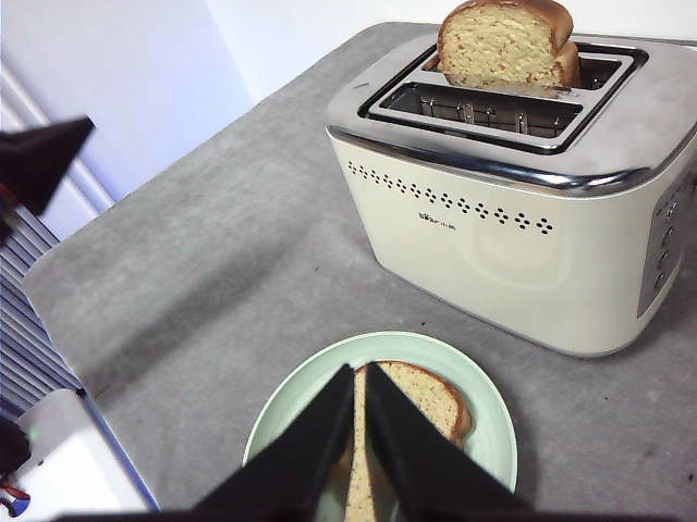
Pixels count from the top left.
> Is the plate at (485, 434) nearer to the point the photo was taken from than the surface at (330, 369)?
Yes.
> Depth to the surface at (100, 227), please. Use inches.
28.7 in from the camera.
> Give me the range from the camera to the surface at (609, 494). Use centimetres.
It's roughly 31.0 cm from the lens.
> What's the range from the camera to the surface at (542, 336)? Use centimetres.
36.5 cm, roughly.
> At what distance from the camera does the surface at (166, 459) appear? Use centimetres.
It's 42.4 cm away.
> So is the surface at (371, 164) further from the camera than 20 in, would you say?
No.
